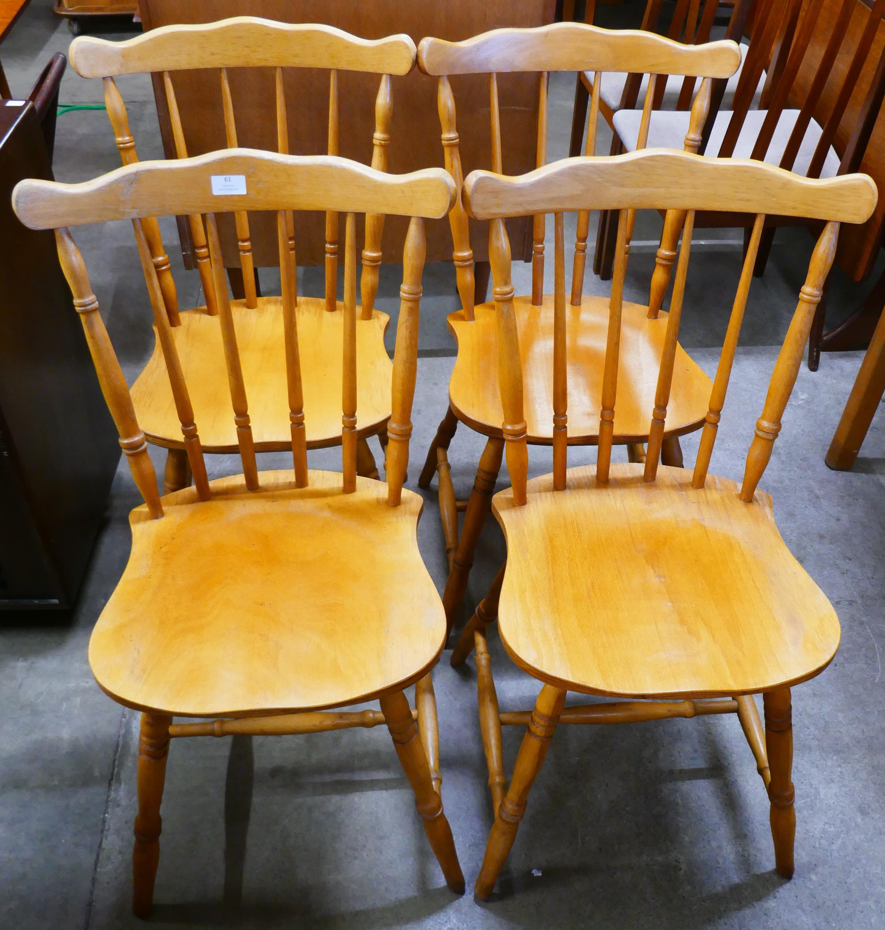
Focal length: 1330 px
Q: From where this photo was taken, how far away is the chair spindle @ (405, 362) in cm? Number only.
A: 142
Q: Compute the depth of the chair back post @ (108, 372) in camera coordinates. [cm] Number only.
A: 140
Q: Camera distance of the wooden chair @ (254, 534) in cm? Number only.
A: 147
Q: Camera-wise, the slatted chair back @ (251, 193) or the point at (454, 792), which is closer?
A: slatted chair back @ (251, 193)
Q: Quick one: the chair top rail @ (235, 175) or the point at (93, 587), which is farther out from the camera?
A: point at (93, 587)
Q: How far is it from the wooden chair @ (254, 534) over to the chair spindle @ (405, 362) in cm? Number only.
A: 26
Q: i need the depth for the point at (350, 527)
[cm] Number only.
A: 148
